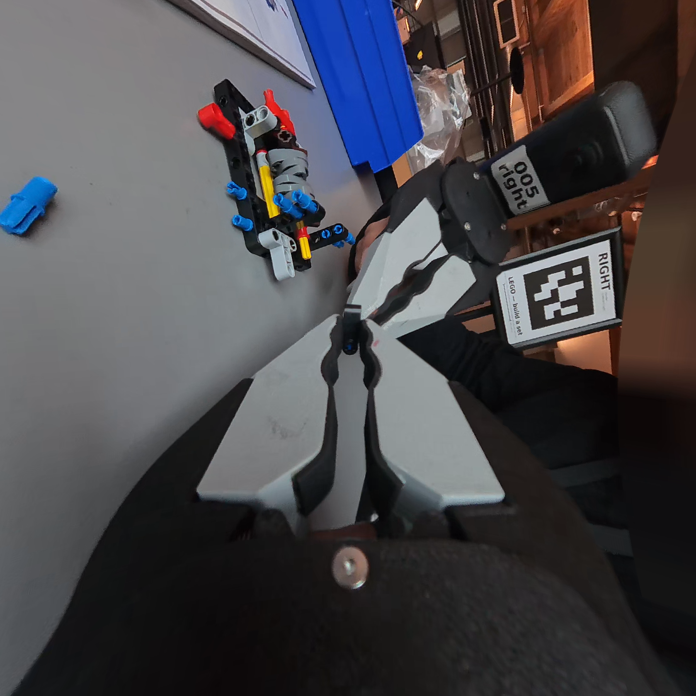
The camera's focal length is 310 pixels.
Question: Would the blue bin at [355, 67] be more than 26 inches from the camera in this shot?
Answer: no

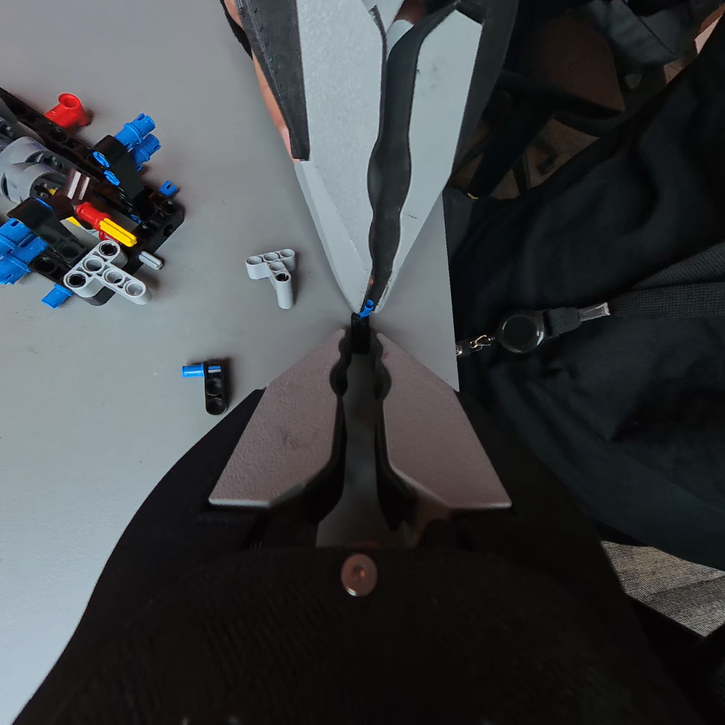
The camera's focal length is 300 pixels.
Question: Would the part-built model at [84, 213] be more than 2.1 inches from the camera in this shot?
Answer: yes

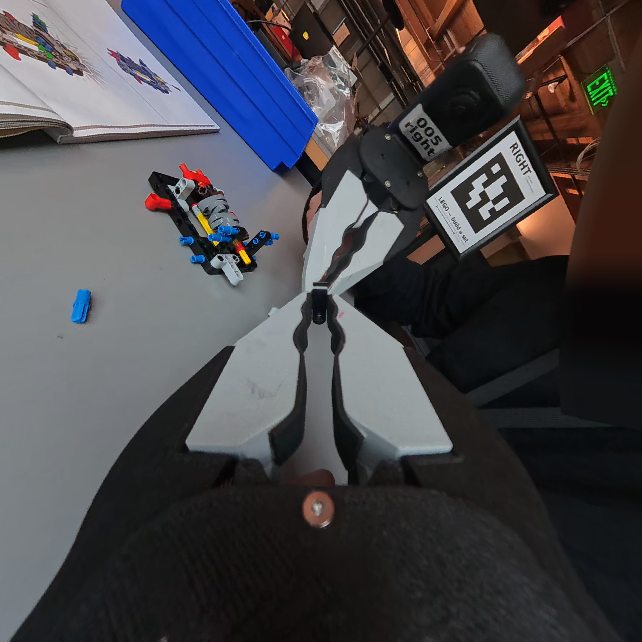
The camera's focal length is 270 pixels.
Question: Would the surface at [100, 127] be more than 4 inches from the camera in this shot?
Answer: yes

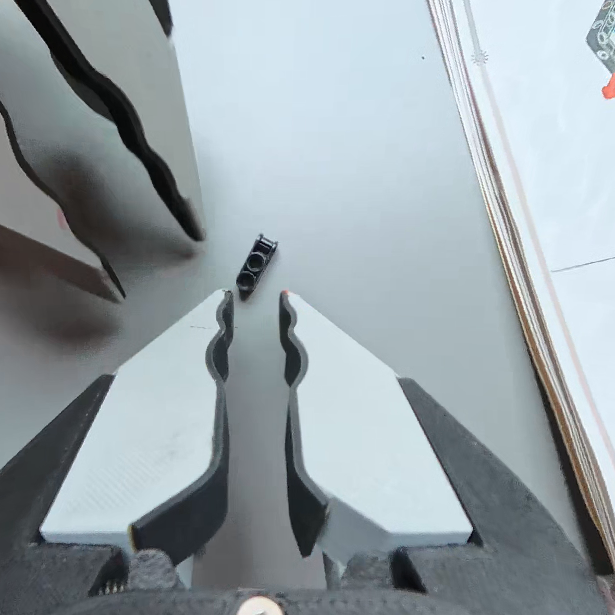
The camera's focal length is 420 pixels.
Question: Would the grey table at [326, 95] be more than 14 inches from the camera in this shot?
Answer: no

